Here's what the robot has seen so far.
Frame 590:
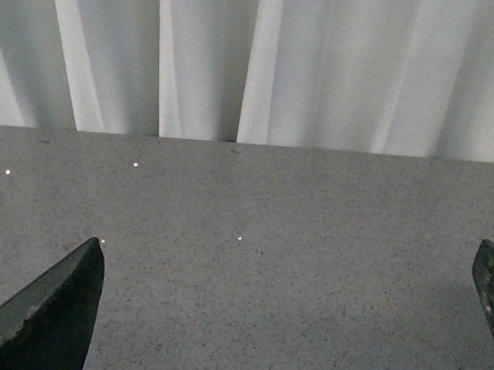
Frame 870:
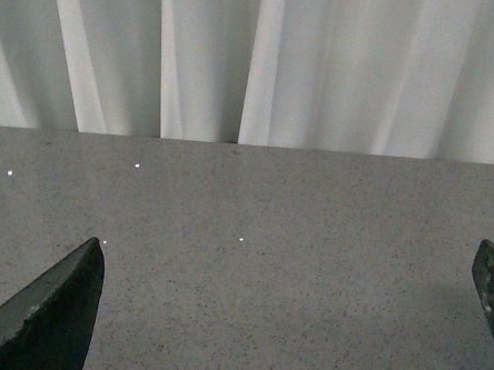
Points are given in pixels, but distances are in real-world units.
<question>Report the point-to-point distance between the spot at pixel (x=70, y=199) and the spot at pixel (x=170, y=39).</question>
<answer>About 238 millimeters apart.</answer>
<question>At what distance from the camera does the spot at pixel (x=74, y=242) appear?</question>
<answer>Roughly 485 millimeters.</answer>
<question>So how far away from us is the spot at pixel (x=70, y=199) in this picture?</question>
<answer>I'd estimate 547 millimeters.</answer>
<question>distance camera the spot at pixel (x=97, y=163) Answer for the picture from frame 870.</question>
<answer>I'd estimate 612 millimeters.</answer>
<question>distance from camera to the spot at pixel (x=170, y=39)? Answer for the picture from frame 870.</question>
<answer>562 millimeters, roughly.</answer>
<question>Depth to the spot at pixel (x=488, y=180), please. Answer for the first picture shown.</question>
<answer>617 millimeters, roughly.</answer>
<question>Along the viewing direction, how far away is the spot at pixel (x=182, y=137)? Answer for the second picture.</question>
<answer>Close to 673 millimeters.</answer>
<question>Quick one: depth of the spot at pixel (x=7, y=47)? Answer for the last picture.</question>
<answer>595 millimeters from the camera.</answer>
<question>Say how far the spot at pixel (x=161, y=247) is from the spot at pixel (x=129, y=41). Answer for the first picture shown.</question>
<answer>Best guess: 305 millimeters.</answer>
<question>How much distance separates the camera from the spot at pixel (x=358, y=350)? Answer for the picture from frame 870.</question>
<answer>393 millimeters from the camera.</answer>
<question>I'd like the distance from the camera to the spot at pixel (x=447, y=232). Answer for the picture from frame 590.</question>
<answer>Roughly 523 millimeters.</answer>
